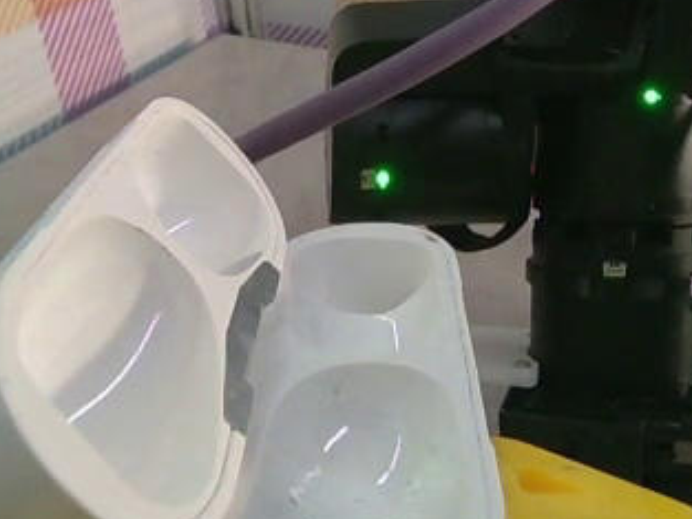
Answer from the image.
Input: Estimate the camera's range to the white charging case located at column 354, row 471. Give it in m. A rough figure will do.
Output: About 0.07 m.
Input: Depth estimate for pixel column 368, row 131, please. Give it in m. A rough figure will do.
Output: About 0.26 m.
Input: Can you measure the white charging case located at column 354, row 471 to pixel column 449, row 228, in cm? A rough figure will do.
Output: About 22 cm.
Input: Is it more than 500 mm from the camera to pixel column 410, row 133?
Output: No.
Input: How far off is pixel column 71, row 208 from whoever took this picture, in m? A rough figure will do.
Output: About 0.07 m.
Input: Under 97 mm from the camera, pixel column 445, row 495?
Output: Yes.
